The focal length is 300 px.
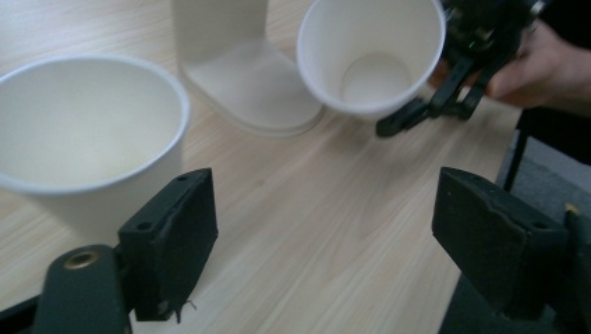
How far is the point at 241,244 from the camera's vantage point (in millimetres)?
195

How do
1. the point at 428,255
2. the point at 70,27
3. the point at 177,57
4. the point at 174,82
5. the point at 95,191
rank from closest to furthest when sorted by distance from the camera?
1. the point at 95,191
2. the point at 174,82
3. the point at 428,255
4. the point at 177,57
5. the point at 70,27

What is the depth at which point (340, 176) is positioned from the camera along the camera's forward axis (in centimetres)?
24.5

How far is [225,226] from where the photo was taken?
20.0 centimetres

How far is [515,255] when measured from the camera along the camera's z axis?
65 mm

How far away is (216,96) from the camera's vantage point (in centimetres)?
25.5

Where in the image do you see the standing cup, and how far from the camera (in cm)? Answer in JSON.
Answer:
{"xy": [84, 139], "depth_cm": 16.2}

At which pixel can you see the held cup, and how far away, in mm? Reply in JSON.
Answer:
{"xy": [370, 56], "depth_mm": 249}

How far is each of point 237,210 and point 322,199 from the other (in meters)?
0.064

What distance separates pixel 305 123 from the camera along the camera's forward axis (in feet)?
0.857

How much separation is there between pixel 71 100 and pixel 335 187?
0.174 metres

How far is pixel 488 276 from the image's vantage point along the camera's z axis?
0.073 meters

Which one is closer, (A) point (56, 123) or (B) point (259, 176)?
(A) point (56, 123)

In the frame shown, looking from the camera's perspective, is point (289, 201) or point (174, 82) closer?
point (174, 82)

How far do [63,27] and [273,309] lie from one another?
31.7 centimetres

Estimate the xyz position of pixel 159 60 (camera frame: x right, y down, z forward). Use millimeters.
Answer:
(-128, -100, 282)

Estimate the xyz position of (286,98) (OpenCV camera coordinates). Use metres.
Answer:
(-0.008, -0.063, 0.274)

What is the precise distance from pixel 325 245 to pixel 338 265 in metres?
0.015

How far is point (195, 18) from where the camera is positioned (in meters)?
0.238
